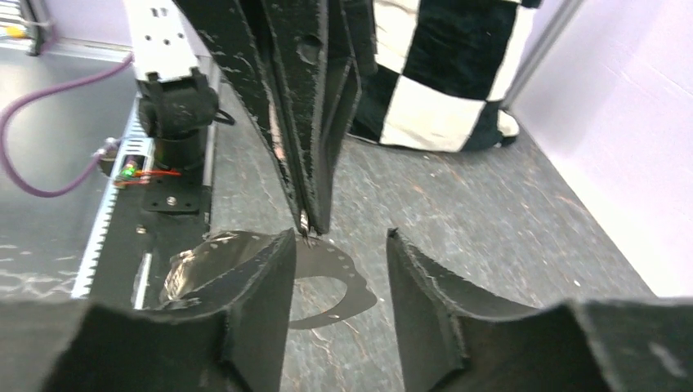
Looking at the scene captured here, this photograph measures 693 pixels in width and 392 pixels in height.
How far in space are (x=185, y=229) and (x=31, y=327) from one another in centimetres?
45.2

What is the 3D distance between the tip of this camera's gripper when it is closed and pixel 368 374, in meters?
0.299

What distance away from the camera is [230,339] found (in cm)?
6.6

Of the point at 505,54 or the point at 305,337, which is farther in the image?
the point at 505,54

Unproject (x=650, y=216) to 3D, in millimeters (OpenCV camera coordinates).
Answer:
(541, 33, 620)

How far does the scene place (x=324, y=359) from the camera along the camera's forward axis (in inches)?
15.23

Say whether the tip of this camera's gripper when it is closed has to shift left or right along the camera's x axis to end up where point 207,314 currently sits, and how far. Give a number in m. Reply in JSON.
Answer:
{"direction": "left", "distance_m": 0.023}

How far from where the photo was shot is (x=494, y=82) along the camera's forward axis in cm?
58.9

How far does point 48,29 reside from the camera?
0.613 meters

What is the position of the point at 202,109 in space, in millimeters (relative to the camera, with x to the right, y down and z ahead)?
(-173, -106, 428)

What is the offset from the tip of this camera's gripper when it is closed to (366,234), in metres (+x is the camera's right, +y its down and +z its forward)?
(0.033, 0.038, 0.369)

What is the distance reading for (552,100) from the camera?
818 millimetres

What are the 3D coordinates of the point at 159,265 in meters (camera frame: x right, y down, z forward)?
(-0.215, 0.080, 0.408)

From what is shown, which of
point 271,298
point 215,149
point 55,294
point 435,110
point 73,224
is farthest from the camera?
point 435,110

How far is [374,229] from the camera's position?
52.7 cm

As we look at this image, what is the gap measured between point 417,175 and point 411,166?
0.023 meters

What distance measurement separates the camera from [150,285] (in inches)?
15.40

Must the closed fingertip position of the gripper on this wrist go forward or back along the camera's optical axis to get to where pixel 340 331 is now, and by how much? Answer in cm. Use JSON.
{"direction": "forward", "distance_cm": 26.3}

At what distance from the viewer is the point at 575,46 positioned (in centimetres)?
76.3

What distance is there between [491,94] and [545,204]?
0.245 metres

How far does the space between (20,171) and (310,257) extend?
0.385m

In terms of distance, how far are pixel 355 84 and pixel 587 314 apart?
15.7cm

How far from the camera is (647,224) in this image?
0.623 meters

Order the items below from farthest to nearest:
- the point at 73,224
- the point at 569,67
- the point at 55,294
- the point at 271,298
the point at 569,67, the point at 73,224, the point at 55,294, the point at 271,298

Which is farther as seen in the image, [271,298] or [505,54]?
[505,54]

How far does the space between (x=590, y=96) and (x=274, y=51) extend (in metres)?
0.824

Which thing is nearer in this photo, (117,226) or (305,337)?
(305,337)
